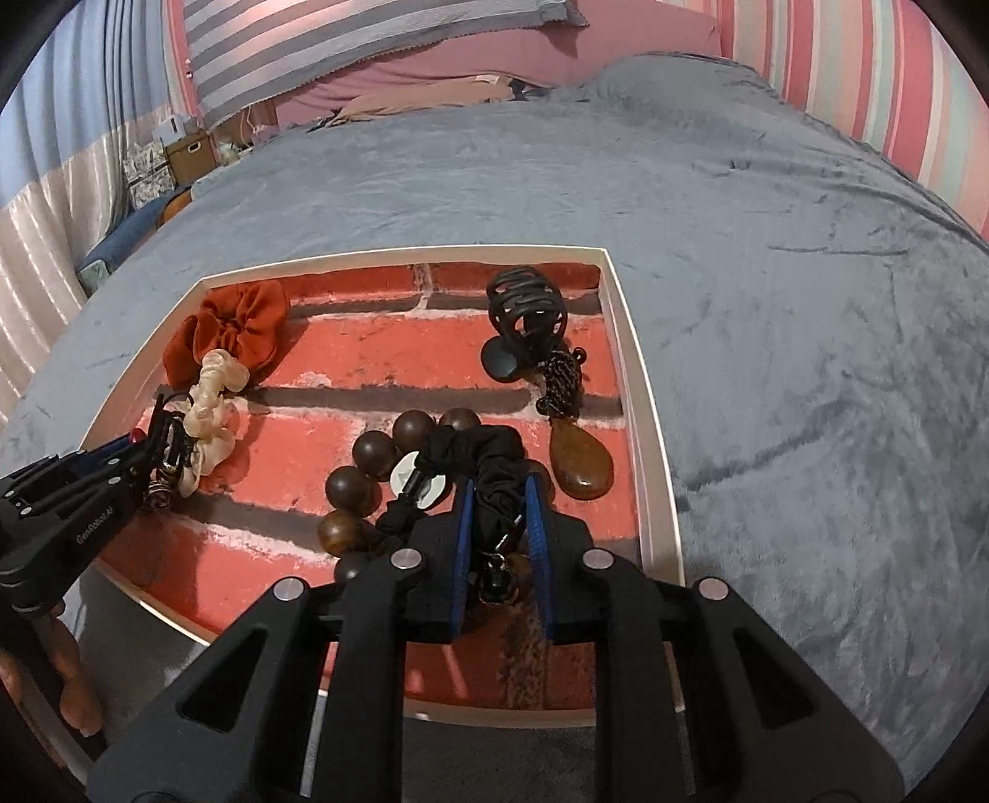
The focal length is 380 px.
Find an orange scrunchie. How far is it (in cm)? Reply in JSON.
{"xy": [238, 319], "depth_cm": 20.2}
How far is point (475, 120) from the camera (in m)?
0.738
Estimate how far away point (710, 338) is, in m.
0.210
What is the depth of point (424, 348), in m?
0.215
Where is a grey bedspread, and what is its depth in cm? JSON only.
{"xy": [808, 299], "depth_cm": 22.1}
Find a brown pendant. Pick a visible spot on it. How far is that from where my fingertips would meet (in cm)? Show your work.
Where the fingertips would meet: at (497, 498), depth ≈ 12.9 cm
Brown pendant: at (581, 461), depth ≈ 15.2 cm
Ahead = object depth - fingertip depth = 15.2 - 12.9 = 2.3 cm
Right of the fingertips ≈ 3.5 cm
Down from the fingertips ≈ -0.9 cm
Distance = √(ahead² + right² + down²) = √(2.3² + 3.5² + (-0.9)²) = 4.3 cm
